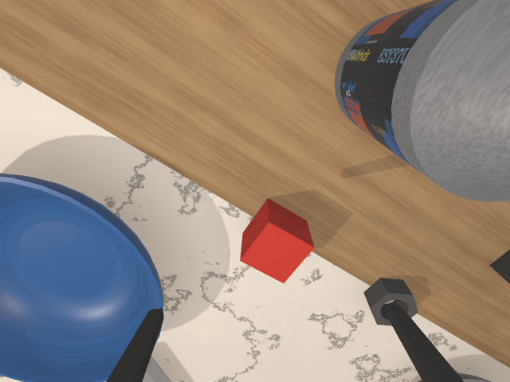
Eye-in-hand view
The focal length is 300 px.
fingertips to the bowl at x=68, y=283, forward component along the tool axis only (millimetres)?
105 mm
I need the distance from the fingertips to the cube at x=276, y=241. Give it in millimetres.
66 mm
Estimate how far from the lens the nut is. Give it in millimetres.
224 mm
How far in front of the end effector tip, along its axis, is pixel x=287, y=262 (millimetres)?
66 mm
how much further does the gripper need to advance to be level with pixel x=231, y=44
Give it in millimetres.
96 mm
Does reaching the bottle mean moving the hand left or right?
Right
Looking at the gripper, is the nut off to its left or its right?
Right
